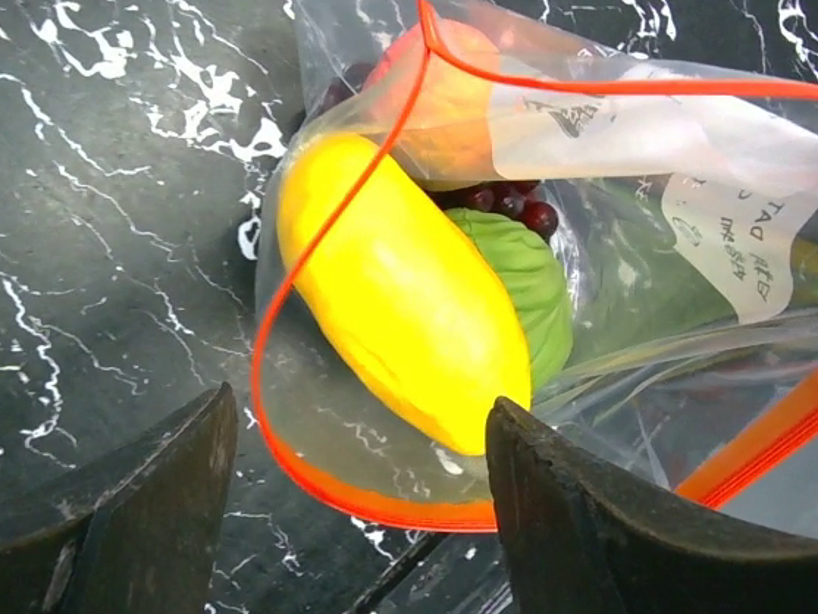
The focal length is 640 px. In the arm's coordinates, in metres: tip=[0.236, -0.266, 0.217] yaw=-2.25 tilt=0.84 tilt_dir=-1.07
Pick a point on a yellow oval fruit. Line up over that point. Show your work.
Yellow oval fruit: at (397, 282)
Spot straight below the gripper: (215, 320)
Offset right in the picture ≈ 0.029 m
Offset up in the picture ≈ 0.026 m
Picture right, in the arm's axes = (cos(yaw), sin(yaw)) = (cos(-2.25), sin(-2.25)) = (-0.628, -0.778)
Picture up, in the arm's axes = (-sin(yaw), cos(yaw)) = (0.778, -0.628)
Move = offset right × picture right + offset up × picture up = 0.029 × (-0.628, -0.778) + 0.026 × (0.778, -0.628) = (0.002, -0.039) m
Goal = tip + move = (0.236, -0.266) + (0.002, -0.039) = (0.238, -0.305) m
Distance to move = √(0.002² + (-0.039)²) = 0.039 m
Lined up before moving (within 0.02 m)? 0.039 ≥ 0.02, so no
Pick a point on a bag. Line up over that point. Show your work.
Bag: at (786, 178)
Spot straight below the gripper: (215, 320)
Offset right in the picture ≈ 0.070 m
Offset up in the picture ≈ 0.050 m
Picture right, in the arm's axes = (cos(yaw), sin(yaw)) = (cos(-2.25), sin(-2.25)) = (-0.628, -0.778)
Picture up, in the arm's axes = (-sin(yaw), cos(yaw)) = (0.778, -0.628)
Move = offset right × picture right + offset up × picture up = 0.070 × (-0.628, -0.778) + 0.050 × (0.778, -0.628) = (-0.005, -0.086) m
Goal = tip + move = (0.236, -0.266) + (-0.005, -0.086) = (0.231, -0.352) m
Distance to move = √((-0.005)² + (-0.086)²) = 0.086 m
Lined up before moving (within 0.02 m)? 0.086 ≥ 0.02, so no
